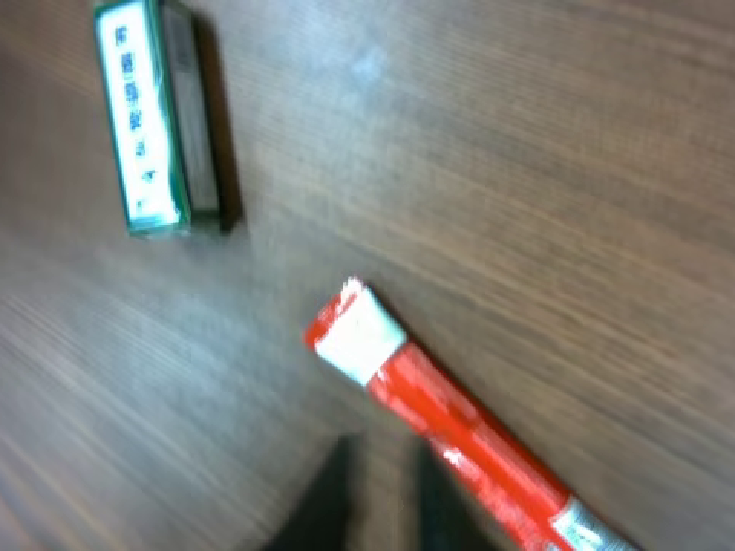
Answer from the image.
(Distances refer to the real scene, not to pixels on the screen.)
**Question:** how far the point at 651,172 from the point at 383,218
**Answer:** 9.5 cm

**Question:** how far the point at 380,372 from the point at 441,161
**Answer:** 8.3 cm

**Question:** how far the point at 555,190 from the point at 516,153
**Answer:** 1.9 cm

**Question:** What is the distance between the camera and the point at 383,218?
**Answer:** 19.5 cm

